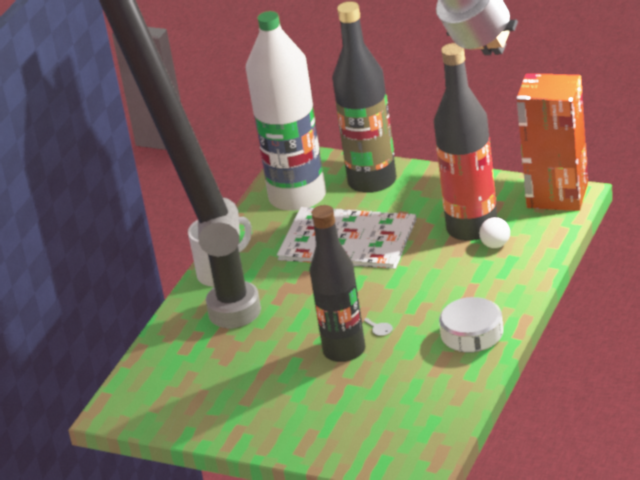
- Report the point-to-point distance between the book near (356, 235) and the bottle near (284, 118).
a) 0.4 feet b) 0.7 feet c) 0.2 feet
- b) 0.7 feet
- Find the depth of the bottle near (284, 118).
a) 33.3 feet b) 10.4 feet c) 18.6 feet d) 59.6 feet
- b) 10.4 feet
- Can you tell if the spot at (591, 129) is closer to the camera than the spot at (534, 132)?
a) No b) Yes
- a) No
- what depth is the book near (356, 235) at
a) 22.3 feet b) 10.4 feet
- b) 10.4 feet
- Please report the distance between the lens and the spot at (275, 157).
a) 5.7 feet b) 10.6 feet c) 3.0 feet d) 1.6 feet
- b) 10.6 feet
